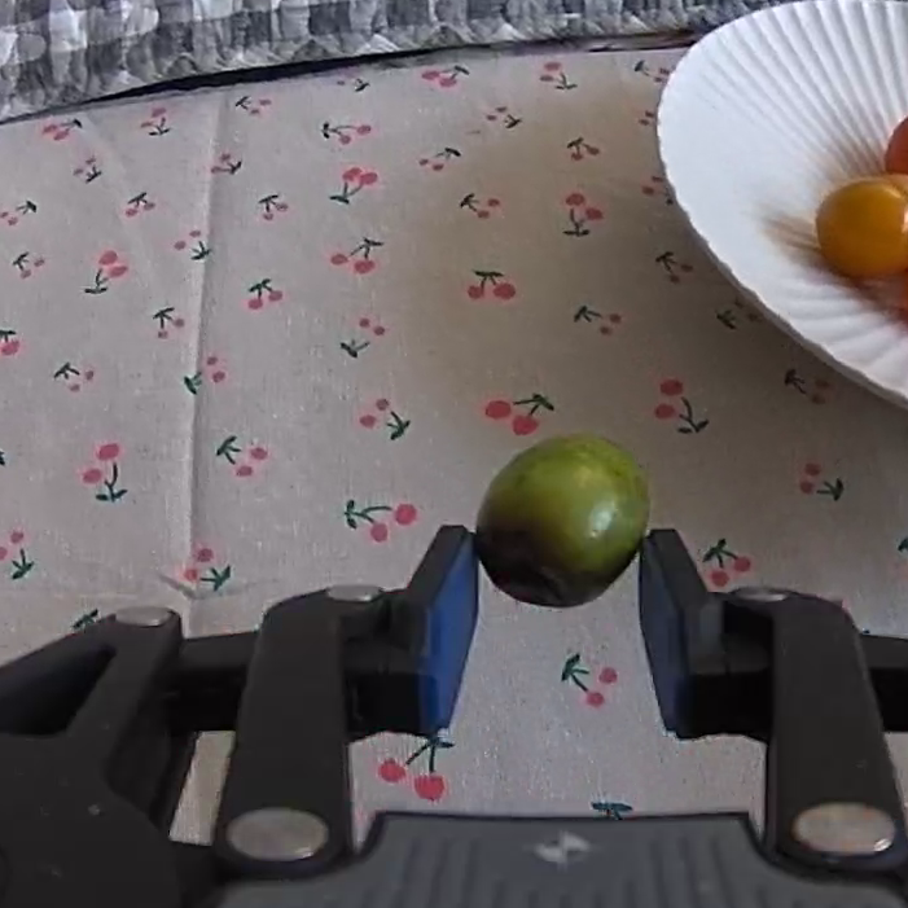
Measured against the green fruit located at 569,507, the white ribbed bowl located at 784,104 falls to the right in the image.
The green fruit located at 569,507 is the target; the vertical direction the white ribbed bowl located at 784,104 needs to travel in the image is down.
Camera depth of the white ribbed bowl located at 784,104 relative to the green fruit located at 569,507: farther.
